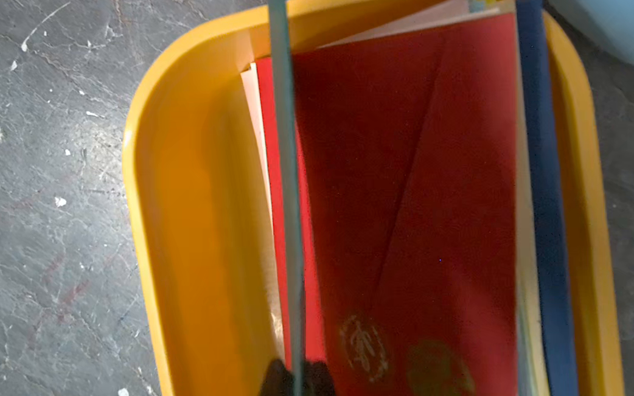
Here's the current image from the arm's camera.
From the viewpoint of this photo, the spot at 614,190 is 19.3 centimeters away.
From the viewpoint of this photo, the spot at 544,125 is 12.5 centimeters away.
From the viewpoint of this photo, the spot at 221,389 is 20.3 centimeters away.
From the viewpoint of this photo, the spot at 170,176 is 17.2 centimeters away.
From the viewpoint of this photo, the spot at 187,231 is 18.4 centimeters away.
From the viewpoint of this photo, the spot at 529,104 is 12.4 centimeters away.
